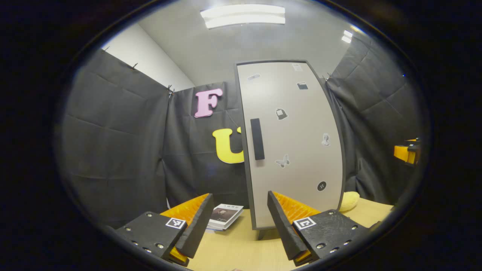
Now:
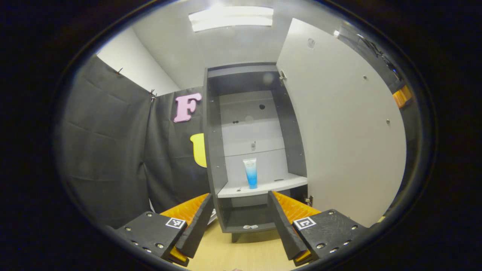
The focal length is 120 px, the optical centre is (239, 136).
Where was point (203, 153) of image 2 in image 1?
[227, 149]
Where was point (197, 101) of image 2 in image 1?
[218, 97]
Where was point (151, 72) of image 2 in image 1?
[165, 68]
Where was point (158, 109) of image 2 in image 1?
[177, 104]
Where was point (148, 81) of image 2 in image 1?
[164, 77]
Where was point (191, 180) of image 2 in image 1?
[213, 177]
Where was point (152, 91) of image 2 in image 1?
[169, 86]
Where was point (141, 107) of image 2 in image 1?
[158, 102]
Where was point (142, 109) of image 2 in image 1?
[160, 104]
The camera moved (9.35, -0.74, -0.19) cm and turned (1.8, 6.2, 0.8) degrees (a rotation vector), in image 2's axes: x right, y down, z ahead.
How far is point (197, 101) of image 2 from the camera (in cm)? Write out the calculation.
Same point in image 1: (218, 97)
Lens distortion: too large to triangulate
Estimated depth ≈ 112.4 cm
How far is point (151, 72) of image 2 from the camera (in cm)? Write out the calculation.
Same point in image 1: (165, 68)
Lens distortion: too large to triangulate
Estimated depth ≈ 134.9 cm
